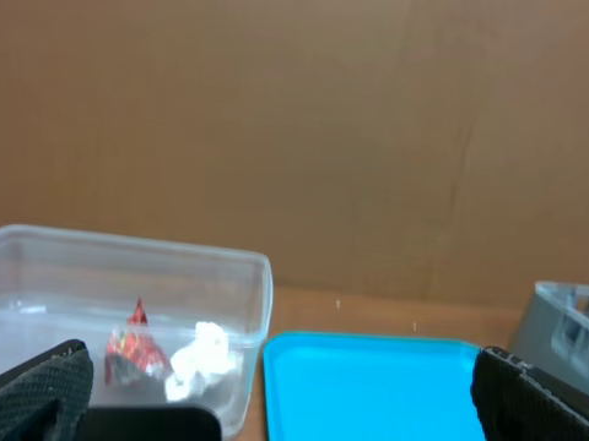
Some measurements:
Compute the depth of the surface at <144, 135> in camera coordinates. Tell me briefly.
Around 56.1 cm.
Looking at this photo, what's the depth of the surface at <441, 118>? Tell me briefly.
Roughly 59.7 cm from the viewpoint.
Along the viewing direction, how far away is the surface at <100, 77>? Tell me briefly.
Roughly 53.2 cm from the viewpoint.
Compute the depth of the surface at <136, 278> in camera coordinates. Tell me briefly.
Close to 47.9 cm.
